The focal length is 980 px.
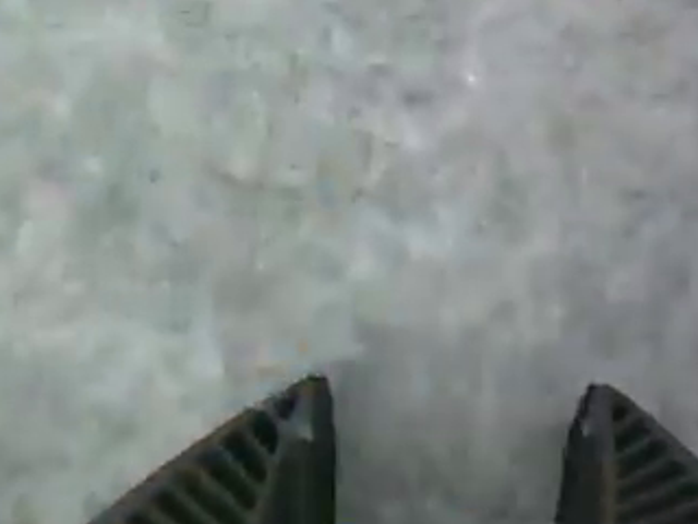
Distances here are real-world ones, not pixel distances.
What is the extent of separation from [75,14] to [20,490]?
0.212ft

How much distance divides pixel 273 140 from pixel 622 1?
5.6 centimetres

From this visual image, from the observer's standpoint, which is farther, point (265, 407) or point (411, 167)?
point (411, 167)

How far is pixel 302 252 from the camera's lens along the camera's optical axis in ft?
0.45

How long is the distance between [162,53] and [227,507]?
0.07 meters

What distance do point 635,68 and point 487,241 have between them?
0.03m

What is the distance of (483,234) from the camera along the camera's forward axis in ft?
0.46

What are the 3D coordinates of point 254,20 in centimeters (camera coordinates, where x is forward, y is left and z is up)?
(14.2, 1.4, 3.5)

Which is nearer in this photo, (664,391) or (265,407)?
(265,407)

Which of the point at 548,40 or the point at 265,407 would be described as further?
the point at 548,40

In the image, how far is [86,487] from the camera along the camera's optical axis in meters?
0.13

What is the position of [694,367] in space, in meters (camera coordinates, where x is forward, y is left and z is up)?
(0.139, -0.050, -0.015)

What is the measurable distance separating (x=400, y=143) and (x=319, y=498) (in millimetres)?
52

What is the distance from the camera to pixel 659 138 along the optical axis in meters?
0.14

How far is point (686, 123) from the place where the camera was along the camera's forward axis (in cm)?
14.5

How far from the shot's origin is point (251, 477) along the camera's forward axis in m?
0.11

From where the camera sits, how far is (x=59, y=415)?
0.13m

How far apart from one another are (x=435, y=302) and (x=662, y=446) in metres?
0.04

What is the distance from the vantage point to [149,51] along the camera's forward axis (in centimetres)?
14.0

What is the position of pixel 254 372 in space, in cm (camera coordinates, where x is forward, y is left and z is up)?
(13.4, 1.3, -1.5)

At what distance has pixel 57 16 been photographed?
14.0 centimetres
